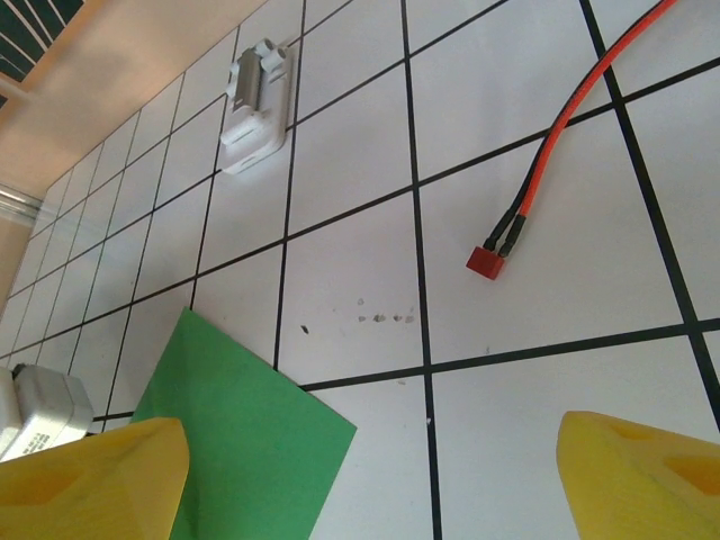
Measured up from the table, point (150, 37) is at 48 mm.
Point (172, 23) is 43 mm above the table.
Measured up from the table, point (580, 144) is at 0 mm.
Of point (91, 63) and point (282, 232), point (282, 232) is lower.
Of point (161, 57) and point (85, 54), point (161, 57) is lower.
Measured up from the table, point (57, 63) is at 96 mm.
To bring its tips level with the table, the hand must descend 98 mm.
